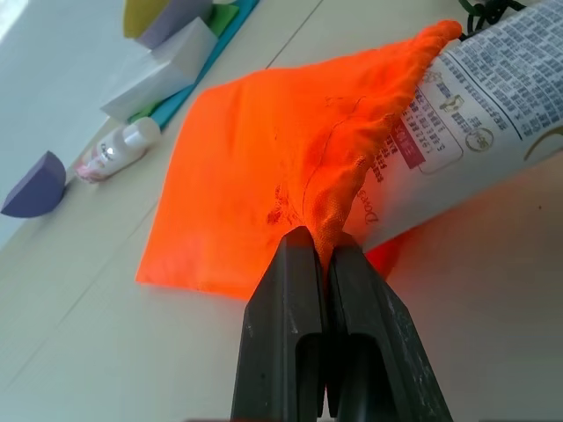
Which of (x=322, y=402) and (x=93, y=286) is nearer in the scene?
(x=322, y=402)

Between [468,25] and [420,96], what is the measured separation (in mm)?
98

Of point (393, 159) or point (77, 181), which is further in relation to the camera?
point (77, 181)

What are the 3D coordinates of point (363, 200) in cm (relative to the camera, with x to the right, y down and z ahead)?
(2.3, -0.3, 9.8)

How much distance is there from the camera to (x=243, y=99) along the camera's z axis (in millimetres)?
195

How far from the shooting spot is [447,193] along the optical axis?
98mm

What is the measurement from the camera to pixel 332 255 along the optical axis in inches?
3.12

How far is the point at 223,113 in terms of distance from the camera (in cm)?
20.3

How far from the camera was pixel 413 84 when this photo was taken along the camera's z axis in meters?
0.101

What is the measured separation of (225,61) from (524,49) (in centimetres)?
32.5

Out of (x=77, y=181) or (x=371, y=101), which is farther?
(x=77, y=181)

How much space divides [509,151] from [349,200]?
4.4 cm

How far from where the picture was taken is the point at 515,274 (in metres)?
0.098

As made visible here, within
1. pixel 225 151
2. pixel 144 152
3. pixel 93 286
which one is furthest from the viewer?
pixel 144 152

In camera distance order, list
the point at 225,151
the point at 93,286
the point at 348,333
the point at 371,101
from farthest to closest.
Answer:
the point at 93,286 > the point at 225,151 > the point at 371,101 > the point at 348,333

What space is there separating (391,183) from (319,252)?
3.1cm

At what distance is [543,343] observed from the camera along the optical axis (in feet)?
0.285

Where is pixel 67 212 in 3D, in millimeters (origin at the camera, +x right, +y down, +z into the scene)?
(-289, -1, 468)

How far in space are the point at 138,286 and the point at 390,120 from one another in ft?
0.666

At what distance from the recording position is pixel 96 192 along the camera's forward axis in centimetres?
42.8

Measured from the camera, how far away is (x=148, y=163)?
1.183 ft

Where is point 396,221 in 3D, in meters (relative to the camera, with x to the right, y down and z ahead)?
(0.034, 0.003, 0.102)

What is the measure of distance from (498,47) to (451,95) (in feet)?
0.063
